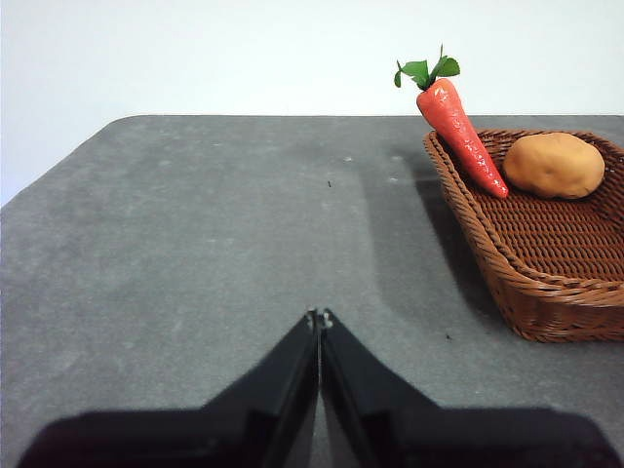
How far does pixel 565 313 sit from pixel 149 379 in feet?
0.83

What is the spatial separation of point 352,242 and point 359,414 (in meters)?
0.33

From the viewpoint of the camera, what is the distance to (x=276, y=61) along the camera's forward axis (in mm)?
692

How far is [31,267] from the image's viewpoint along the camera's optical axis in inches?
14.24

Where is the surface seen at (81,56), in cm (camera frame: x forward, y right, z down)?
(67.6, -36.2, -27.2)

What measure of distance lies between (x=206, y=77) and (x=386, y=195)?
15.26 inches

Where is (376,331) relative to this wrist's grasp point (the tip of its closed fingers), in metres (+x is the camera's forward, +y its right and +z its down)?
(0.173, 0.040, 0.040)

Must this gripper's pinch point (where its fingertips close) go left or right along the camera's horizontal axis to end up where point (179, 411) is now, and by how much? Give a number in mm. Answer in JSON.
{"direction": "left", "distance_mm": 18}

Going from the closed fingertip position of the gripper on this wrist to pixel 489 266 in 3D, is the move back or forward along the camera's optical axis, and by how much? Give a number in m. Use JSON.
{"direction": "forward", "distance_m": 0.145}

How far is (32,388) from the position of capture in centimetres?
26.1

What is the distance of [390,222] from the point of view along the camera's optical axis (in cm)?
43.5

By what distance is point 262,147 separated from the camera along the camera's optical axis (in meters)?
0.61

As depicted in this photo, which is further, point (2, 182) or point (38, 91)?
point (2, 182)

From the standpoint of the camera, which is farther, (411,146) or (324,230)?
(411,146)

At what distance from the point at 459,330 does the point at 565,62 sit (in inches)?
23.85

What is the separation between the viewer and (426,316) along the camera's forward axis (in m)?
0.32

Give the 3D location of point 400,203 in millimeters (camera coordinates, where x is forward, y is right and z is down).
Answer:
(471, 86, -33)

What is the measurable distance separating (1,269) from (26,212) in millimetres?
101

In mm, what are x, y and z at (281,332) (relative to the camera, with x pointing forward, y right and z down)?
(304, -26, 67)

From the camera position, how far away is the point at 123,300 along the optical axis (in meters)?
0.33

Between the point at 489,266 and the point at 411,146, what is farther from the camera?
the point at 411,146

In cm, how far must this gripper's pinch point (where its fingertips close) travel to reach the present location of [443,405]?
15.8

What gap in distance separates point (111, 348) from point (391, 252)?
23.1 cm

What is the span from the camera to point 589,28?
2.246 ft

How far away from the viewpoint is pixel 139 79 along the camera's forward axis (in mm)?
696

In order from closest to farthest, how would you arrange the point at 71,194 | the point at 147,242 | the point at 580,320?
the point at 580,320, the point at 147,242, the point at 71,194

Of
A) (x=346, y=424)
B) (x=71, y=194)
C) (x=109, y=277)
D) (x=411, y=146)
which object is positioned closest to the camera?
(x=346, y=424)
